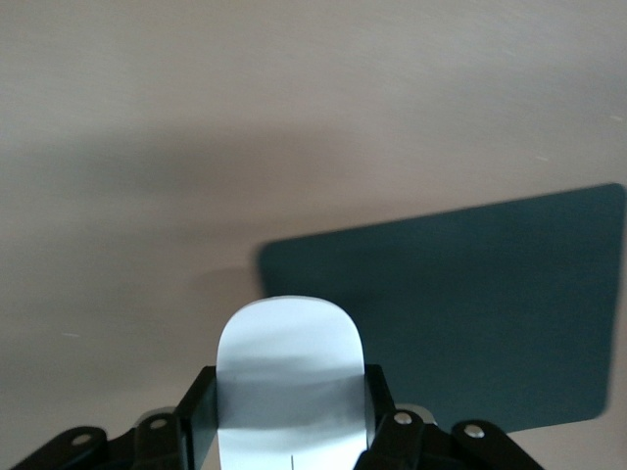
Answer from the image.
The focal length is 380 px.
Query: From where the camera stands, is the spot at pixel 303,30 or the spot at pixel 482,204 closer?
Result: spot at pixel 303,30
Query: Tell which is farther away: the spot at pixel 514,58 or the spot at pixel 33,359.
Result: spot at pixel 33,359
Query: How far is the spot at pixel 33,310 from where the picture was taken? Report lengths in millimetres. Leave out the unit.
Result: 220
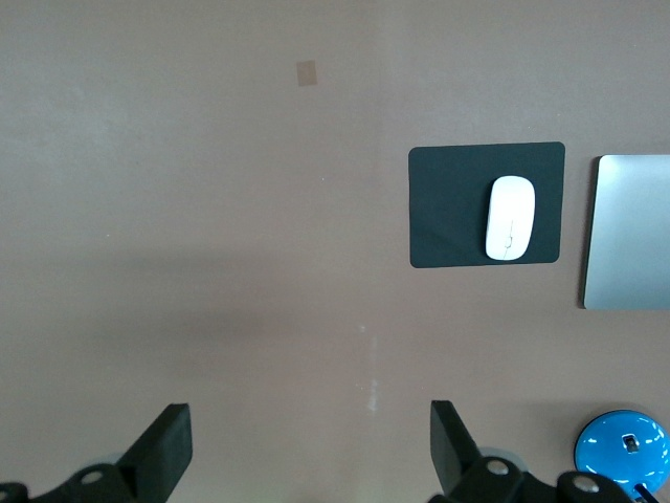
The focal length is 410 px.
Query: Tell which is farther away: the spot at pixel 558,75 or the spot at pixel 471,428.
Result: spot at pixel 471,428
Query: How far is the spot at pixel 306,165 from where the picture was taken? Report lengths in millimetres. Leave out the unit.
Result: 540
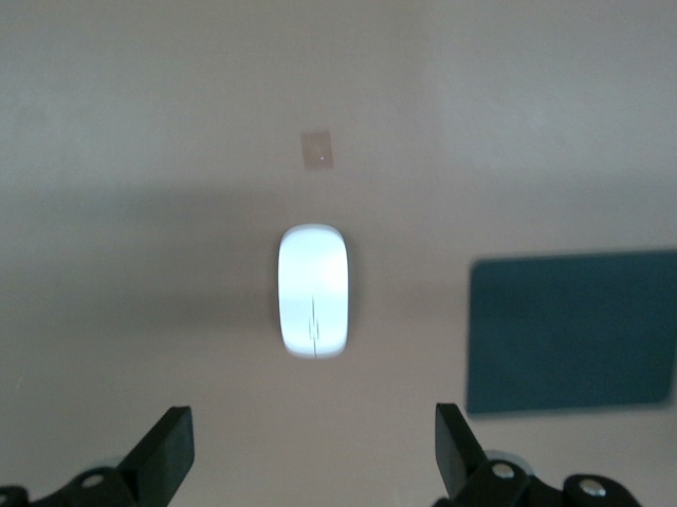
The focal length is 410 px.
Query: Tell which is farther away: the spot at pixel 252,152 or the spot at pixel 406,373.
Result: spot at pixel 406,373
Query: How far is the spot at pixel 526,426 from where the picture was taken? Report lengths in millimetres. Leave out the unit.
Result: 412
